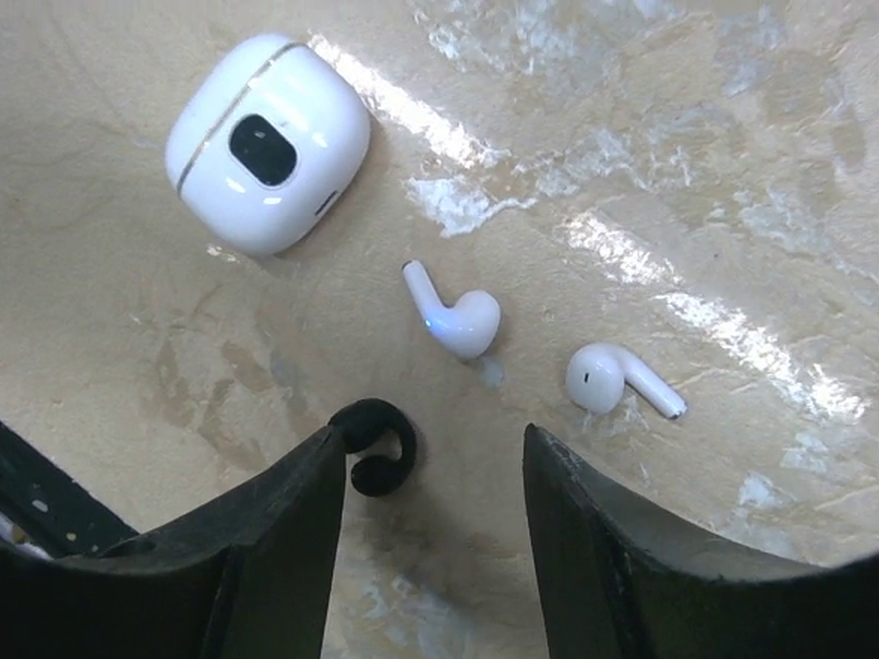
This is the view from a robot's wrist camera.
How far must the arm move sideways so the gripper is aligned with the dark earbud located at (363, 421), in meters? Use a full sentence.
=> The left/right displacement of the dark earbud located at (363, 421) relative to the tool tip is 0.019 m to the left.
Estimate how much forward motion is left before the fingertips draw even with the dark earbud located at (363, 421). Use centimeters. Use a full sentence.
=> Counting only the direction the gripper points, the dark earbud located at (363, 421) is ahead of the jaw tips by 1.2 cm.
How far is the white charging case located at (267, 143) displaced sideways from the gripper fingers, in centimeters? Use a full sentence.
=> Measured sideways from the fingers, the position of the white charging case located at (267, 143) is 4.1 cm to the left.
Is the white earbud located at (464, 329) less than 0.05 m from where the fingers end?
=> Yep.
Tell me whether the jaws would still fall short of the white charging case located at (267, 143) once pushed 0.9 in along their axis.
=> Yep.
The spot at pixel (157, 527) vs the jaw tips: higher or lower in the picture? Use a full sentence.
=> The spot at pixel (157, 527) is lower in the picture.
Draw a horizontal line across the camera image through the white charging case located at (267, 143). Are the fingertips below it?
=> Yep.
